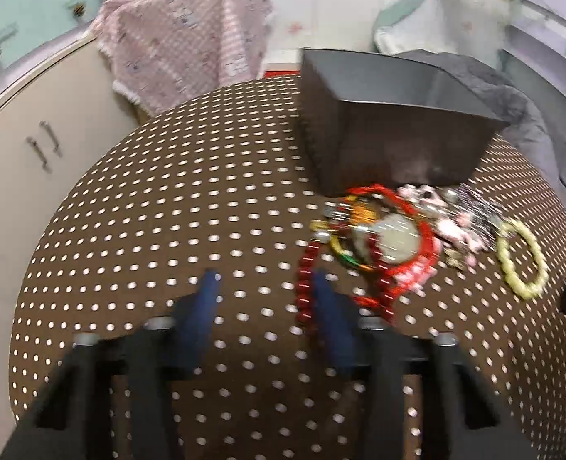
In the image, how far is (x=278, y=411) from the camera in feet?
0.29

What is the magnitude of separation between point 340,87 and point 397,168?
9.2 cm

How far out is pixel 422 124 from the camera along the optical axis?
0.399 ft

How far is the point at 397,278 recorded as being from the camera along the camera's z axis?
4.90 inches

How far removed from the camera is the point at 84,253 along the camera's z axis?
0.12 metres

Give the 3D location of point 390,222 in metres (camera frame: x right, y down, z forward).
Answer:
(0.063, -0.004, 0.141)

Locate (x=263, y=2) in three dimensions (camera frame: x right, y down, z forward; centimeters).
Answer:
(-7.5, -111.7, 89.4)

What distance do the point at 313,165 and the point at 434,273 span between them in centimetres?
10.6

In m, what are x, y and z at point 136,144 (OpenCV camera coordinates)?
(-0.126, -0.073, 0.187)

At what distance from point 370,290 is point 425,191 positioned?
0.09m

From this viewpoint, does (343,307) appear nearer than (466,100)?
Yes

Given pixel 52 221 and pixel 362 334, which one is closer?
pixel 362 334

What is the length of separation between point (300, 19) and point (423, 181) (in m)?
1.51

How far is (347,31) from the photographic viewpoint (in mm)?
1171

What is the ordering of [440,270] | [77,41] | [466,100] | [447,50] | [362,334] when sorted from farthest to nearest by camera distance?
[447,50] > [77,41] > [466,100] > [440,270] > [362,334]

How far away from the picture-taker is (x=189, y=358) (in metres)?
0.07

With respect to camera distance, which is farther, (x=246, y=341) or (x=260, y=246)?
(x=260, y=246)

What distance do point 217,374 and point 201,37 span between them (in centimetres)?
89.6

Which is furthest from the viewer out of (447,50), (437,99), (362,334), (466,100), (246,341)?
(447,50)

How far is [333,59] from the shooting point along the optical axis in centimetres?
16.5

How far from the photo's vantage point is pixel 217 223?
145mm

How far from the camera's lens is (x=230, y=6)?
554 mm

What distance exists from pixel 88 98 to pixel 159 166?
0.75 meters
